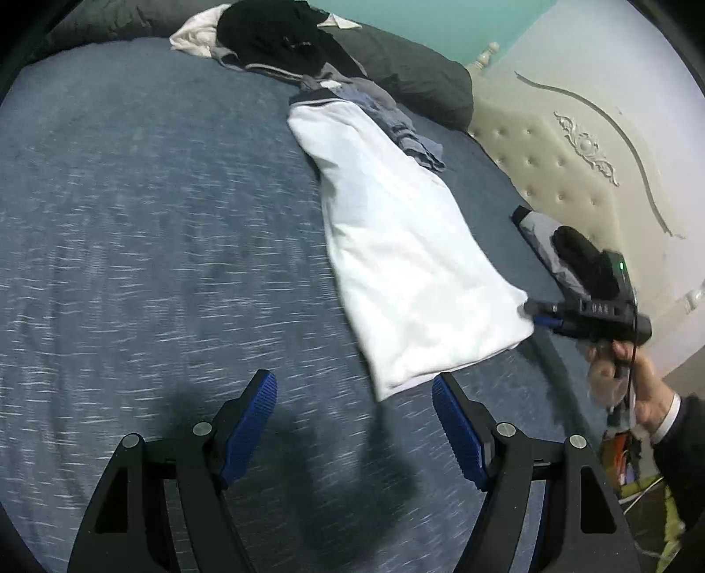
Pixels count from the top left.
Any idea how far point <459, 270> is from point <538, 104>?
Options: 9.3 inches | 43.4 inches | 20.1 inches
43.4 inches

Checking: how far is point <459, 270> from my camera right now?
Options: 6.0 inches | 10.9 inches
10.9 inches

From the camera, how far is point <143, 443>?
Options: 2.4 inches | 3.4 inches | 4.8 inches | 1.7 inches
2.4 inches

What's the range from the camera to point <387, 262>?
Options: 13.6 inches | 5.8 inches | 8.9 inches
8.9 inches

